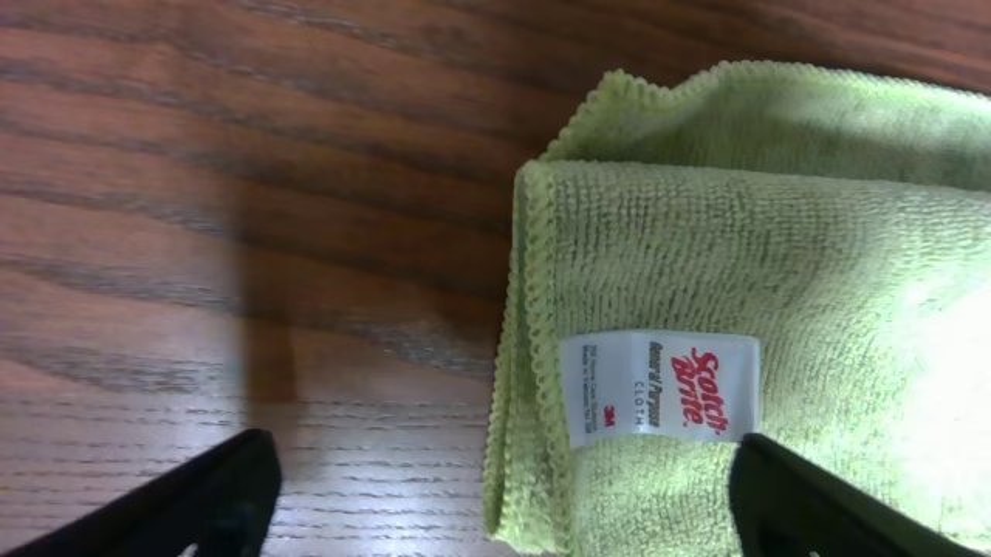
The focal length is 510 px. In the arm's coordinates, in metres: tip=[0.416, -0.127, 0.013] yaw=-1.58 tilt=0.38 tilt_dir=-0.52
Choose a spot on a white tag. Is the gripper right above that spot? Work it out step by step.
White tag: at (655, 381)
Going straight down, the gripper lands at: (480, 421)
Error right in the picture ≈ 0.032 m
Error up in the picture ≈ 0.013 m
Picture right, in the arm's axes = (cos(yaw), sin(yaw)) = (cos(-1.58), sin(-1.58)) = (-0.009, -1.000)
Picture up, in the arm's axes = (-sin(yaw), cos(yaw)) = (1.000, -0.009)
Move = error right × picture right + error up × picture up = 0.032 × (-0.009, -1.000) + 0.013 × (1.000, -0.009) = (0.013, -0.032) m
New position = tip + move = (0.416, -0.127) + (0.013, -0.032) = (0.429, -0.159) m
Distance to move = √(0.013² + (-0.032)²) = 0.035 m
Lined up (within 0.02 m)? 0.035 ≥ 0.02, so no
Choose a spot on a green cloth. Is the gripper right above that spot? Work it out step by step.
Green cloth: at (754, 201)
Going straight down, the gripper lands at: (480, 421)
Error right in the picture ≈ 0.049 m
Error up in the picture ≈ 0.048 m
Picture right, in the arm's axes = (cos(yaw), sin(yaw)) = (cos(-1.58), sin(-1.58)) = (-0.009, -1.000)
Picture up, in the arm's axes = (-sin(yaw), cos(yaw)) = (1.000, -0.009)
Move = error right × picture right + error up × picture up = 0.049 × (-0.009, -1.000) + 0.048 × (1.000, -0.009) = (0.048, -0.049) m
New position = tip + move = (0.416, -0.127) + (0.048, -0.049) = (0.464, -0.176) m
Distance to move = √(0.048² + (-0.049)²) = 0.069 m
Lined up (within 0.02 m)? 0.069 ≥ 0.02, so no
